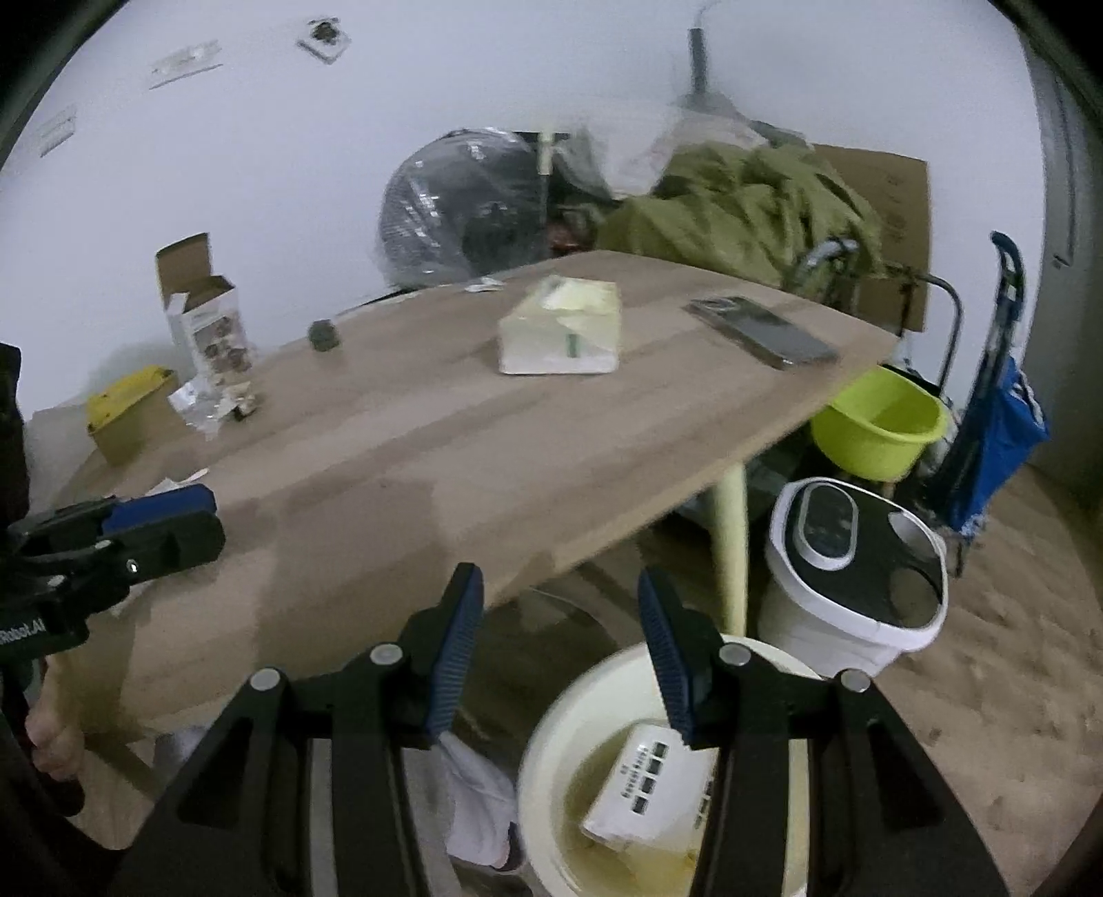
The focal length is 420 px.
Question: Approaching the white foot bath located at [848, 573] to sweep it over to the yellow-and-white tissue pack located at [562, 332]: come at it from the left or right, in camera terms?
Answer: right

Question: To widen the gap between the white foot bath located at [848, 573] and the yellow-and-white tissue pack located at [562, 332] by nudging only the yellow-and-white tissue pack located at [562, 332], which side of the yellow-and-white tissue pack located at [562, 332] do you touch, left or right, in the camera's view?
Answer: right

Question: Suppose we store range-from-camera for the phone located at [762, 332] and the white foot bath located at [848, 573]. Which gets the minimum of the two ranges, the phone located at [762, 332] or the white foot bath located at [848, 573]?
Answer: the phone

